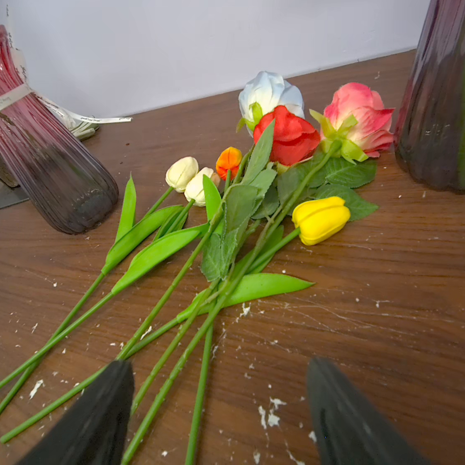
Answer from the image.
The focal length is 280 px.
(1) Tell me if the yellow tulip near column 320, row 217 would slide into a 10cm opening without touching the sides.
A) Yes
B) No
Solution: A
